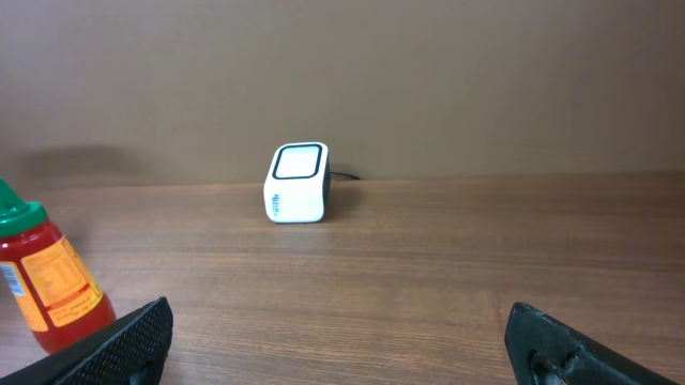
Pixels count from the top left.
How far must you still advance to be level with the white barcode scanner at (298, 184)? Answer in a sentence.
The white barcode scanner at (298, 184) is 39.3 cm ahead.
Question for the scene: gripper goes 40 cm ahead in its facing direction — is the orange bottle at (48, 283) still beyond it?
no
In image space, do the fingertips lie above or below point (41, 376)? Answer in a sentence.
The fingertips appear above point (41, 376) in the 2D image.
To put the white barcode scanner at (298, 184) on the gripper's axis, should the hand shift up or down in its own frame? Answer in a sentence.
To aim directly at the white barcode scanner at (298, 184), the end effector must shift, in its own frame, down.
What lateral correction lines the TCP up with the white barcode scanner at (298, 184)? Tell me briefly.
Approximately 6.3 cm left.
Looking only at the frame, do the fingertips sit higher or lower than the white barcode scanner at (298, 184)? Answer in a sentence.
The fingertips are lower in the frame.
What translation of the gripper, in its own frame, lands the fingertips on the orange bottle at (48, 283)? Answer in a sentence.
In gripper coordinates, the offset from the fingertips to the orange bottle at (48, 283) is 24.8 cm left, 12.2 cm down and 15.9 cm forward.
